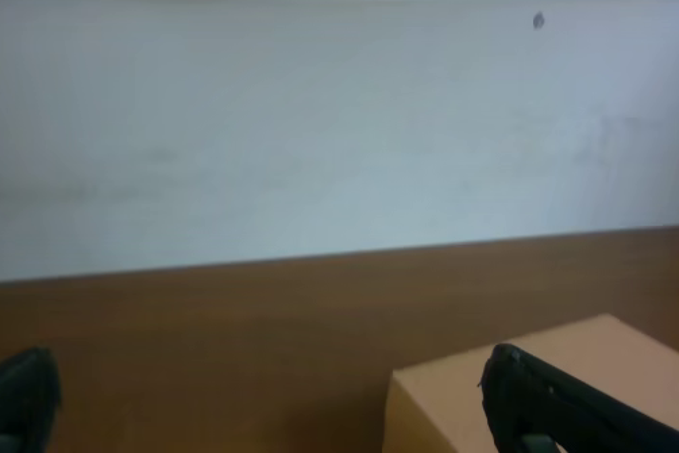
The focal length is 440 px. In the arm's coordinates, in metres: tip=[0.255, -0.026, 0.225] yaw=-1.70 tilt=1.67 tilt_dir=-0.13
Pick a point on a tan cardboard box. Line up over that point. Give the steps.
Tan cardboard box: pixel (595, 346)
Where the gripper would land: below the picture
Error right in the picture: about 0.230 m
Error up in the picture: about 0.183 m
Picture right, in the arm's axes = (cos(yaw), sin(yaw)) = (cos(-1.70), sin(-1.70)) = (-0.129, -0.992)
Picture up, in the arm's axes = (-sin(yaw), cos(yaw)) = (0.992, -0.129)
Move = error right * picture right + error up * picture up = 0.230 * (-0.129, -0.992) + 0.183 * (0.992, -0.129) = (0.152, -0.252) m
Goal = tip + move = (0.255, -0.026) + (0.152, -0.252) = (0.407, -0.278) m
Distance to move = sqrt(0.152^2 + (-0.252)^2) = 0.294 m
Lined up already (within 0.02 m)? 0.294 >= 0.02, so no
